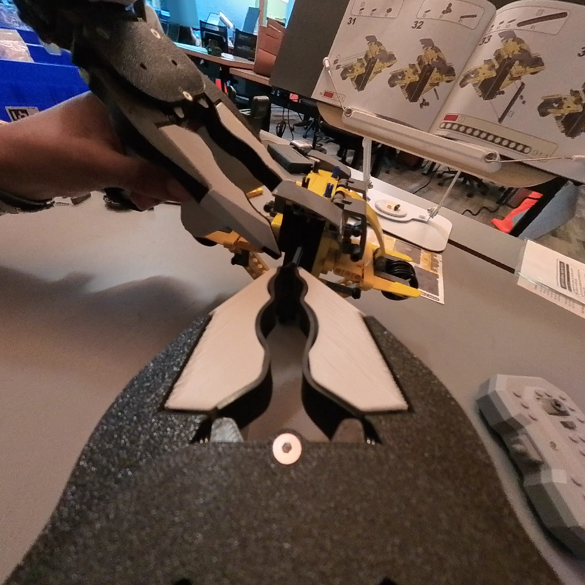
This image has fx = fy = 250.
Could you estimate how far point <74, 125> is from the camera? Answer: That's 15.1 cm.
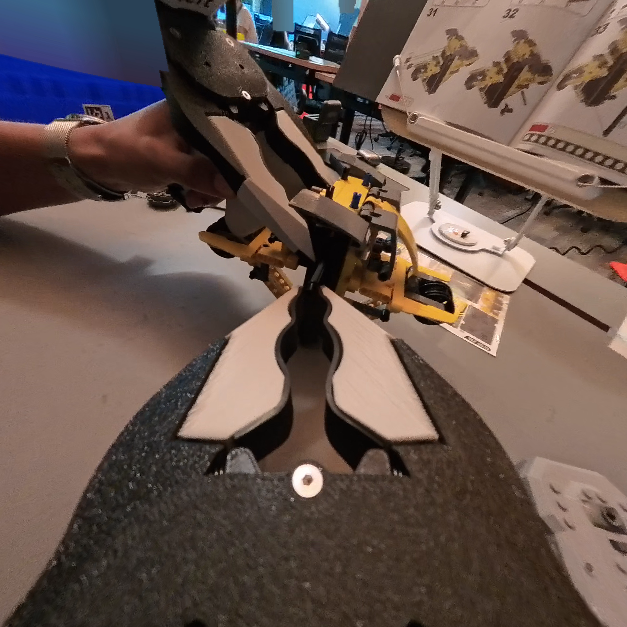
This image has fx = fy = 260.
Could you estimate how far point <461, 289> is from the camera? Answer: That's 33.6 cm.
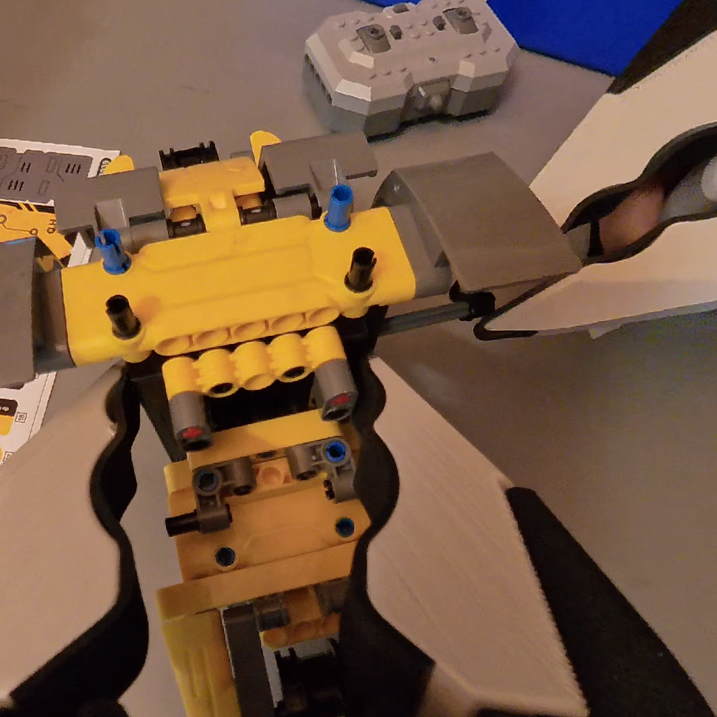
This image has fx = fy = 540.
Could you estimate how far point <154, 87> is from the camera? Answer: That's 31.2 cm.
